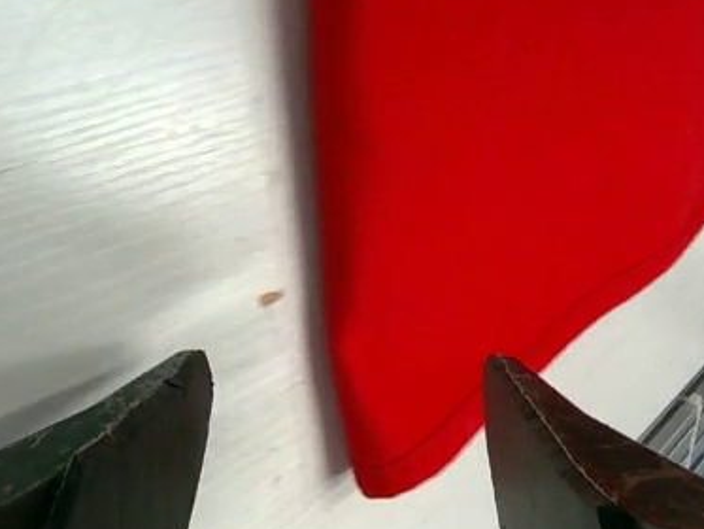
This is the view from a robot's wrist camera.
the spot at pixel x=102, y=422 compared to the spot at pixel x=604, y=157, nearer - the spot at pixel x=102, y=422
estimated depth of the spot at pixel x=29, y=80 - 126 mm
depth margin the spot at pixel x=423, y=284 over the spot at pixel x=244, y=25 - 56 mm
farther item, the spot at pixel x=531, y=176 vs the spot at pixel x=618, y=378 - the spot at pixel x=618, y=378
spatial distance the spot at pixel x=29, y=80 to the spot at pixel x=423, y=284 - 118 mm
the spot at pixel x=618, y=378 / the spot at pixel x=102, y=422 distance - 329 mm
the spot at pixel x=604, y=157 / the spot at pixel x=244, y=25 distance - 164 mm
